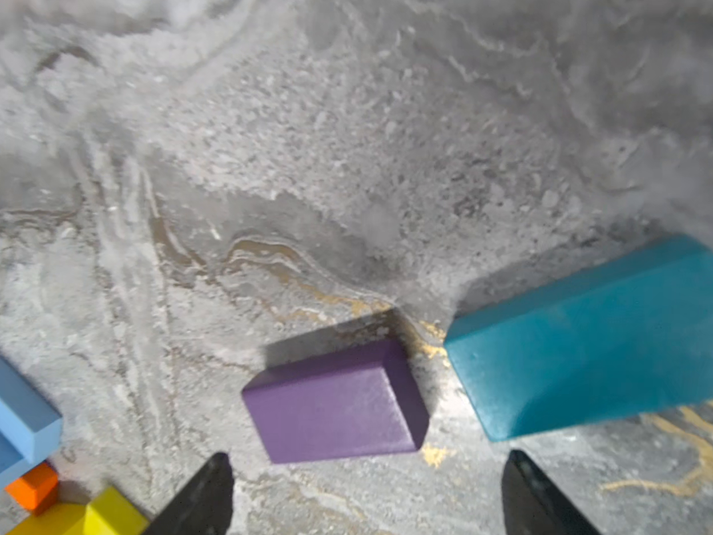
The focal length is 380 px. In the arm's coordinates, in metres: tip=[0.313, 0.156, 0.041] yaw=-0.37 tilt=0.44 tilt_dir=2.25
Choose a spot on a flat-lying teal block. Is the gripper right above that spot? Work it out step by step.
Flat-lying teal block: at (622, 341)
Where the gripper would land: (402, 421)
Gap right in the picture ≈ 0.051 m
Gap up in the picture ≈ 0.035 m
Picture right, in the arm's axes = (cos(yaw), sin(yaw)) = (cos(-0.37), sin(-0.37)) = (0.932, -0.362)
Picture up, in the arm's axes = (-sin(yaw), cos(yaw)) = (0.362, 0.932)
Move = gap right × picture right + gap up × picture up = 0.051 × (0.932, -0.362) + 0.035 × (0.362, 0.932) = (0.060, 0.014) m
Goal = tip + move = (0.313, 0.156) + (0.060, 0.014) = (0.373, 0.170) m
Length of the move = √(0.060² + 0.014²) = 0.062 m
Lined up (within 0.02 m)? 0.062 ≥ 0.02, so no
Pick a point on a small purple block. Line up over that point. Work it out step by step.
Small purple block: at (337, 405)
Where the gripper would land: (402, 421)
Gap right in the picture ≈ -0.022 m
Gap up in the picture ≈ 0.000 m
Picture right, in the arm's axes = (cos(yaw), sin(yaw)) = (cos(-0.37), sin(-0.37)) = (0.932, -0.362)
Picture up, in the arm's axes = (-sin(yaw), cos(yaw)) = (0.362, 0.932)
Move = gap right × picture right + gap up × picture up = -0.022 × (0.932, -0.362) + 0.000 × (0.362, 0.932) = (-0.021, 0.008) m
Goal = tip + move = (0.313, 0.156) + (-0.021, 0.008) = (0.292, 0.164) m
Length of the move = √((-0.021)² + 0.008²) = 0.022 m
Lined up before the move (within 0.02 m)? 0.022 ≥ 0.02, so no
